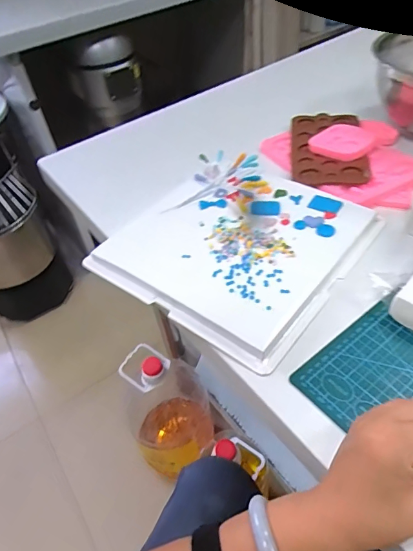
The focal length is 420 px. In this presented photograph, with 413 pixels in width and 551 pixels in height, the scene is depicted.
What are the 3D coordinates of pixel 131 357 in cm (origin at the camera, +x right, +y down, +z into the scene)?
(-16.4, 18.1, 91.3)

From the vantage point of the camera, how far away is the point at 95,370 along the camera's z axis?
151.0 cm

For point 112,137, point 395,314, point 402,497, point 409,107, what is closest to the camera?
point 402,497

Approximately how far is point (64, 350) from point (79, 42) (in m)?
1.044

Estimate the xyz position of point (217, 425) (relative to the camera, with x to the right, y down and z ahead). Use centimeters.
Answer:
(2.9, 40.6, 112.3)

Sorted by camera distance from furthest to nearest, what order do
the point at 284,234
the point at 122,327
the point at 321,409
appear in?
the point at 122,327 > the point at 284,234 > the point at 321,409

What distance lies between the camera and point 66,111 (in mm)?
1304

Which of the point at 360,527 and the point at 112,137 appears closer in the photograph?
the point at 360,527

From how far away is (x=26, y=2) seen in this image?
4.366 feet

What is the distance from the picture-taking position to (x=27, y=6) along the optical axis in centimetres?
133.8

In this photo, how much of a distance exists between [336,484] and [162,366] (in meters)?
0.630

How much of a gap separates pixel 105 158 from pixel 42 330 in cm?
97.1

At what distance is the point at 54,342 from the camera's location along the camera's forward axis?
155.2cm

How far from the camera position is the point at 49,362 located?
4.964ft

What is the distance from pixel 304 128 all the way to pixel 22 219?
94.9 centimetres

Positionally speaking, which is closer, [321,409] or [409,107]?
[321,409]

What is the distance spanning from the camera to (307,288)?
0.439m

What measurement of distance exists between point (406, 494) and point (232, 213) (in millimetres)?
360

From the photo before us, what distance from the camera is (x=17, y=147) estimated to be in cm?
148.0

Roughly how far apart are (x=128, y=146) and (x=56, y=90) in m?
0.575

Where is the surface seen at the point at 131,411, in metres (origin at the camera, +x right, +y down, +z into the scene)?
(-0.214, 0.387, 1.184)

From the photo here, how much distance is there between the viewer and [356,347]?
0.399 metres

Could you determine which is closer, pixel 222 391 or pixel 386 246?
pixel 386 246
